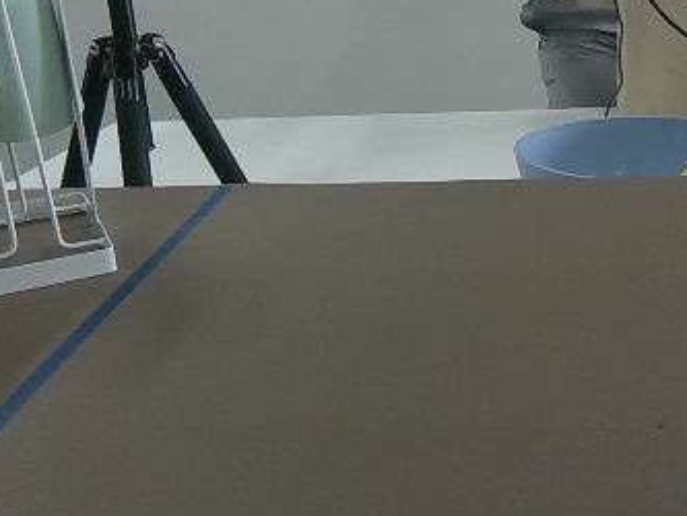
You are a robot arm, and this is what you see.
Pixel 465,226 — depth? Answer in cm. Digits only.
57.0
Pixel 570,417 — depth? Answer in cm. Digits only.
36.0
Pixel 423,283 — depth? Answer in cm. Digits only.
49.4
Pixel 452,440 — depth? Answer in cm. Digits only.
35.4
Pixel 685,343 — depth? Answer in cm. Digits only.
40.9
